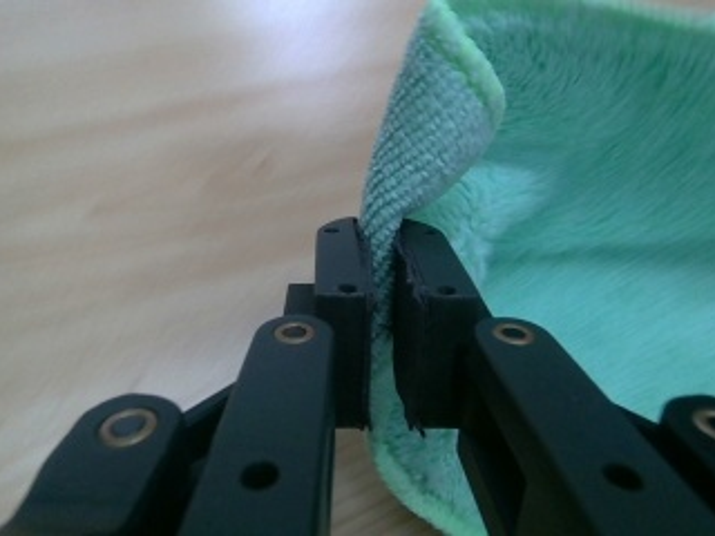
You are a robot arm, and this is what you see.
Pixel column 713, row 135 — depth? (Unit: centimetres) about 15.4 cm
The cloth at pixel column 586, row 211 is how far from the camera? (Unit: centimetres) about 16.3 cm
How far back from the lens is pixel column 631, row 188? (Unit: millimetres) about 162 mm
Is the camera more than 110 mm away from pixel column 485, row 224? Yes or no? yes
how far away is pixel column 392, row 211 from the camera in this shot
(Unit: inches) about 4.3 in
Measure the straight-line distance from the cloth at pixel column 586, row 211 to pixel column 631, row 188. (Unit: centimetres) about 1.6 cm
